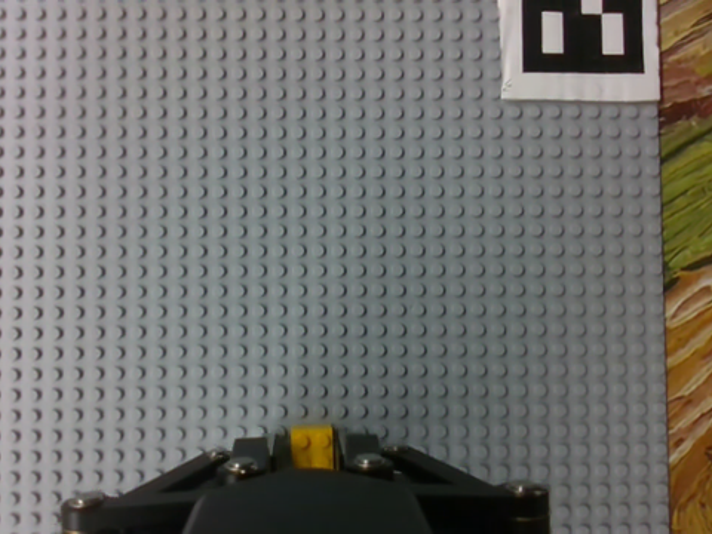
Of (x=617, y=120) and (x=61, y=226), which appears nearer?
(x=61, y=226)

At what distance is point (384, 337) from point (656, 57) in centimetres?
16.0

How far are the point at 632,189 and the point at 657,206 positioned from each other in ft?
0.04

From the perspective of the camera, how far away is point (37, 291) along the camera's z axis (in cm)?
25.7

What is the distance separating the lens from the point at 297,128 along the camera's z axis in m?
0.27

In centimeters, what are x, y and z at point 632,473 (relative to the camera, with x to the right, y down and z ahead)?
(11.0, 8.2, 27.5)

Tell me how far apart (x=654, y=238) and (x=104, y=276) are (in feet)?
0.73

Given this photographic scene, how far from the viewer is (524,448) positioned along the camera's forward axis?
27.1 centimetres

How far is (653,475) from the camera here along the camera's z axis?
0.28 meters

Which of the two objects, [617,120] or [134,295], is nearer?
[134,295]

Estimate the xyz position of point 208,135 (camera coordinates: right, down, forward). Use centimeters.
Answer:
(-5.9, -5.3, 26.6)

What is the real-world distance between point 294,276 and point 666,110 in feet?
0.55

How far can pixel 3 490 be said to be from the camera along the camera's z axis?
0.834 ft

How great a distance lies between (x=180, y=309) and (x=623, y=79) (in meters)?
0.20

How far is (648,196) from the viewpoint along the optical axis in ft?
0.92

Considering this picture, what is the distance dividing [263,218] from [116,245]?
0.194ft

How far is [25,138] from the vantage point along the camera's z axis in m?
0.26

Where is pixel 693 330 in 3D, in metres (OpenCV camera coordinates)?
(0.136, 0.025, 0.281)

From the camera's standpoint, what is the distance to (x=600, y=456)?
10.81 inches

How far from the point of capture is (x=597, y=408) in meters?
0.28
